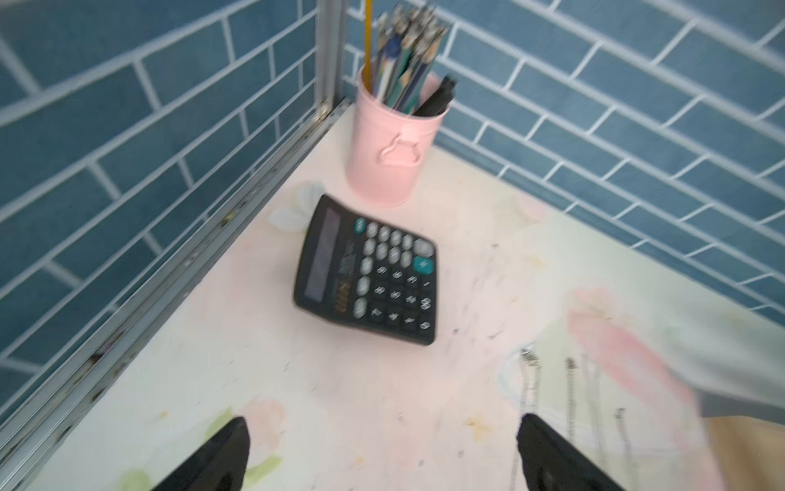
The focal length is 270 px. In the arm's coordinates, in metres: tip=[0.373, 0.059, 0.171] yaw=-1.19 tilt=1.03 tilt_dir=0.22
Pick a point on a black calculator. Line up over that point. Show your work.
Black calculator: pixel (369, 276)
Where the gripper would land: (334, 431)
Gap right in the image ~ 0.021 m
Gap up in the image ~ 0.123 m
Image right, in the arm's axes = (cos(yaw), sin(yaw)) = (cos(-1.19), sin(-1.19)) = (0.372, -0.928)
Image up, in the arm's axes = (-sin(yaw), cos(yaw)) = (0.928, 0.372)
Move = gap right * image right + gap up * image up = 0.021 * (0.372, -0.928) + 0.123 * (0.928, 0.372) = (0.122, 0.026) m
New position = tip + move = (0.373, 0.059) + (0.122, 0.026) = (0.495, 0.085) m
Length of the move = sqrt(0.122**2 + 0.026**2) = 0.125 m
Lined up before moving (within 0.02 m)? 0.125 >= 0.02, so no
